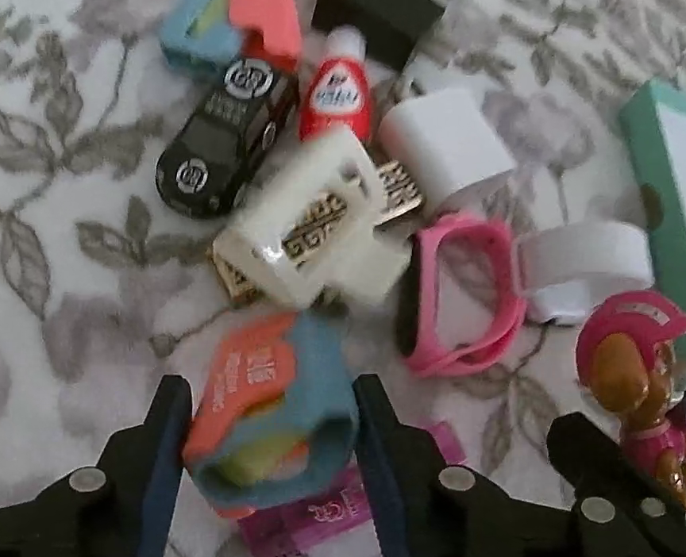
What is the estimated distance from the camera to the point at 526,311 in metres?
0.178

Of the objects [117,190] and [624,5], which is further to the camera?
[624,5]

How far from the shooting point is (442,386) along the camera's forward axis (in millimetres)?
171

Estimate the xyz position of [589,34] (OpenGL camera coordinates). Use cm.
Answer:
(16.3, 15.0, -25.5)

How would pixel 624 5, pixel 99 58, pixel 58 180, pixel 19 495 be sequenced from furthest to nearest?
pixel 624 5 > pixel 99 58 > pixel 58 180 > pixel 19 495

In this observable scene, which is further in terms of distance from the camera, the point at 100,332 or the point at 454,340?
the point at 454,340

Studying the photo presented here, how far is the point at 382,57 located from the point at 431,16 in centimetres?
3.1

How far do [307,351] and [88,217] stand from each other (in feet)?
0.347

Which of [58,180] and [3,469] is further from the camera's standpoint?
[58,180]

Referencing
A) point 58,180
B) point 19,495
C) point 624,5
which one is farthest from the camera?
point 624,5

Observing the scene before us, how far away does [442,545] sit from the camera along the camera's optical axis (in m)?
0.070

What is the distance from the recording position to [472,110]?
0.181 metres

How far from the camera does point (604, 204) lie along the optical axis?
0.212 metres

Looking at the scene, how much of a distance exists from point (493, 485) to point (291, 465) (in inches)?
1.82

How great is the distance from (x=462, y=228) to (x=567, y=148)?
0.090 meters

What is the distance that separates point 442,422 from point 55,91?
0.680 feet

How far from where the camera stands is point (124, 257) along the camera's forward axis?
16.1 cm

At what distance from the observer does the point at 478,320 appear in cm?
18.1

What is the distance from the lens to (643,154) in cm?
21.5

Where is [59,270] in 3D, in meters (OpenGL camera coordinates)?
(-0.101, 0.003, -0.155)

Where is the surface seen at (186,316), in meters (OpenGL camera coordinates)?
(-0.053, -0.013, -0.160)

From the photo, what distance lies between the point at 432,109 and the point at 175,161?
0.097 m

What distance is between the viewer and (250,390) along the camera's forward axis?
10.5 cm
